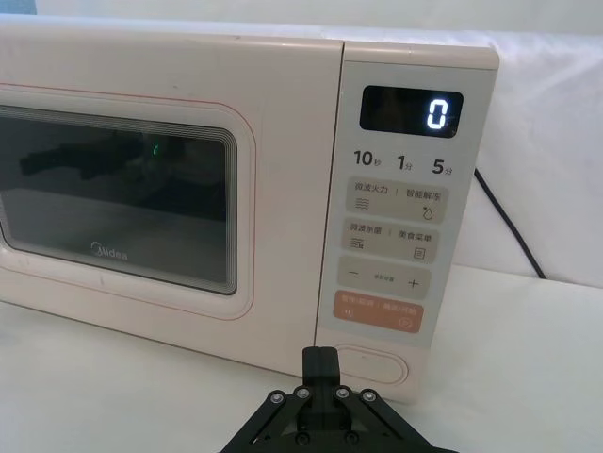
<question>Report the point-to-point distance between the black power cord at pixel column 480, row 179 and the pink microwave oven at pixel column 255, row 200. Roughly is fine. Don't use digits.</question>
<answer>Thirty-six centimetres.</answer>
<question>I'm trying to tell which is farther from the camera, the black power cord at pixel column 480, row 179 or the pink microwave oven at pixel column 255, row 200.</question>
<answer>The black power cord.</answer>
